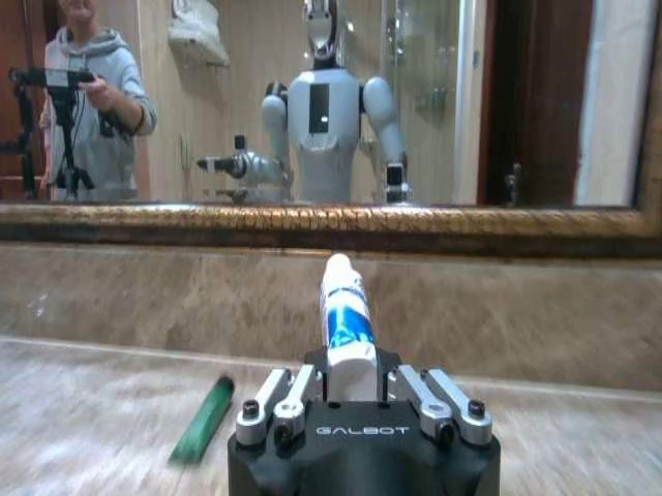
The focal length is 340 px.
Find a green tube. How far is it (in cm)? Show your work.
Location: (191, 446)
Opposite edges: (195, 417), (217, 430)
Apparent size = sqrt((217 - 195)^2 + (430 - 417)^2) = 26 px
Physical size ≈ 2.6 cm
Distance = focal length * physical size / apparent size = 340 * 2.6 / 26 = 34.0 cm
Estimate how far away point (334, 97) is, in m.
1.24
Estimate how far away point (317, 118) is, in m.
1.25
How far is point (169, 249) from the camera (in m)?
0.51
